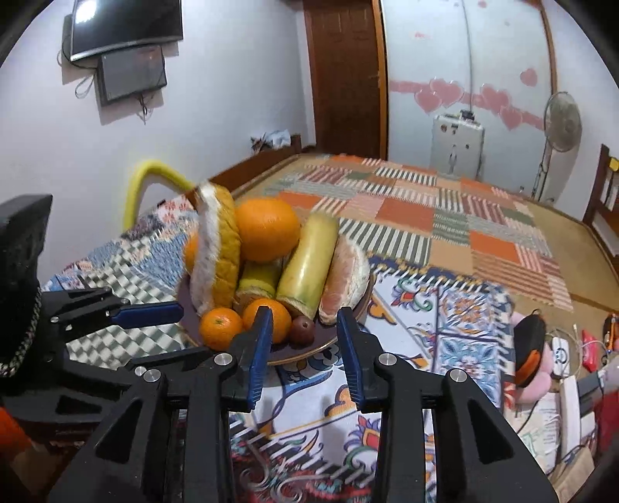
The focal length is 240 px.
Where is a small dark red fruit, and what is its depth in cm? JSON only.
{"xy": [302, 328], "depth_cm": 16.6}
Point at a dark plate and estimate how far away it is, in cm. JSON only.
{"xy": [309, 350], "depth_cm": 15.6}
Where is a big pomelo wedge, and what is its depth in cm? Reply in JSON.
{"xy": [215, 251], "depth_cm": 16.5}
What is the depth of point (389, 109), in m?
1.579
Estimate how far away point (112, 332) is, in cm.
20.0
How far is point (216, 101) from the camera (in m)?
1.349
